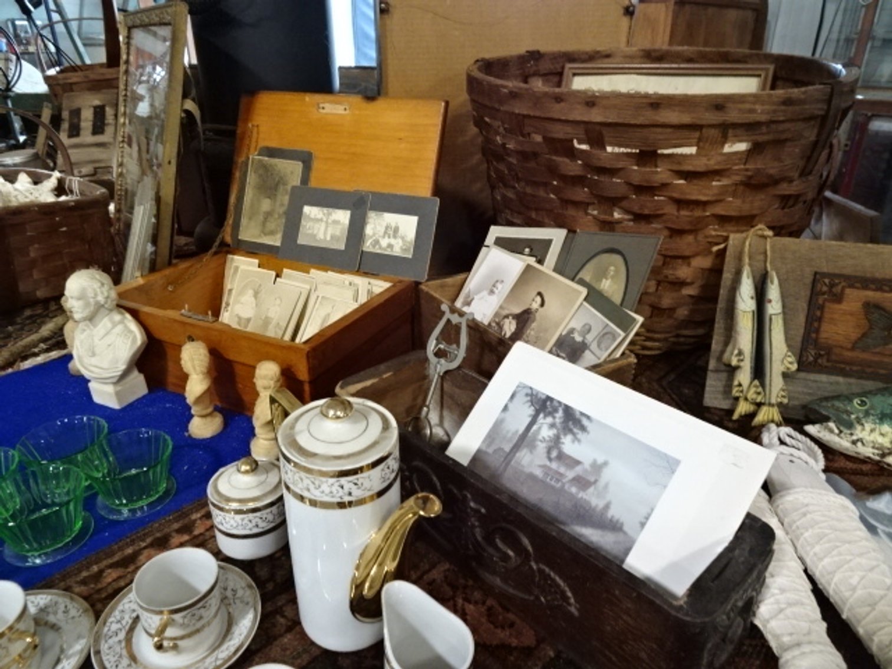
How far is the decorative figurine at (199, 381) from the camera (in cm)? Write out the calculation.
Edge pixels: (196, 339), (207, 439)
Physical span ≈ 12.4 cm
Span in pixels = √((207 - 196)² + (439 - 339)²) = 101 px
Focal length ≈ 620 px
Depth = focal length · physical span / span in pixels = 620 · 12.4 / 101 = 76.1 cm
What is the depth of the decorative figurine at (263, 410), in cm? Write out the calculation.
Edge pixels: (268, 360), (262, 460)
Physical span ≈ 11.9 cm
Span in pixels = √((268 - 262)² + (460 - 360)²) = 100 px
Depth = focal length · physical span / span in pixels = 620 · 11.9 / 100 = 73.8 cm
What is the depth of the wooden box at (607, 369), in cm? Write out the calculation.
Edge pixels: (419, 304), (634, 354)
Physical span ≈ 31.2 cm
Span in pixels = √((634 - 419)² + (354 - 304)²) = 221 px
Depth = focal length · physical span / span in pixels = 620 · 31.2 / 221 = 87.5 cm
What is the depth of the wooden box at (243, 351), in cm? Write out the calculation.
Edge pixels: (118, 299), (411, 349)
Physical span ≈ 44.3 cm
Span in pixels = √((411 - 118)² + (349 - 299)²) = 297 px
Depth = focal length · physical span / span in pixels = 620 · 44.3 / 297 = 92.5 cm
